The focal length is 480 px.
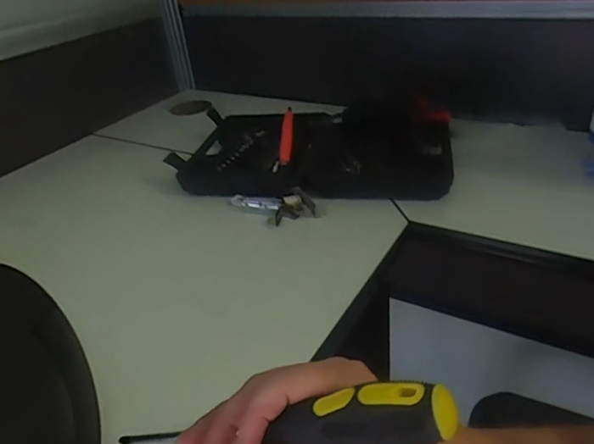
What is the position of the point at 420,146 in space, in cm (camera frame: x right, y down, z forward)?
(15.1, -9.3, 59.4)

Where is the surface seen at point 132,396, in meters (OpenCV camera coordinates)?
(-0.207, 0.219, 0.610)

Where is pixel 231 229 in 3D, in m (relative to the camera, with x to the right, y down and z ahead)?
(-0.076, 0.008, 0.564)

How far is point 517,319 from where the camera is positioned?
21.50 inches

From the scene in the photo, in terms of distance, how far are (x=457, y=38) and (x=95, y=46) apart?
0.71 metres

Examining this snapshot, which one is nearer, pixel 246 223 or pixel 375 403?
pixel 375 403

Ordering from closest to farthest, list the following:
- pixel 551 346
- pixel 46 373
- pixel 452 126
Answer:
pixel 46 373
pixel 551 346
pixel 452 126

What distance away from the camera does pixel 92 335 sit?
0.60m

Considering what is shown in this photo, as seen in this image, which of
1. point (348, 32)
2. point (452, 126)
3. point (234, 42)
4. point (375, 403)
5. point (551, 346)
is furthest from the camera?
point (234, 42)

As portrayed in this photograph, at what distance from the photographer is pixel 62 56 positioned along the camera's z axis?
0.99 m

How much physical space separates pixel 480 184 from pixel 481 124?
199 mm

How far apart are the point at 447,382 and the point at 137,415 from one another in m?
0.40

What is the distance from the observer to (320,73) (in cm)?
89.0

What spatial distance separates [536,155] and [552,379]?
0.29 meters

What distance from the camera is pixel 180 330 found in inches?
23.99

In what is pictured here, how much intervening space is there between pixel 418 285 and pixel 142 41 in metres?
0.74

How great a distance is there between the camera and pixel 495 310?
1.814 ft

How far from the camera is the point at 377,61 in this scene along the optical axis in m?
0.81

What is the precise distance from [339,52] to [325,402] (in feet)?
2.29

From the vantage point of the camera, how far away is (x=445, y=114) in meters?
0.65

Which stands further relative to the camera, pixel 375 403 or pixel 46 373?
pixel 46 373

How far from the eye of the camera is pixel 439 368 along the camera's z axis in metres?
0.64

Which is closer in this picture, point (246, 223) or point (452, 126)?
point (246, 223)
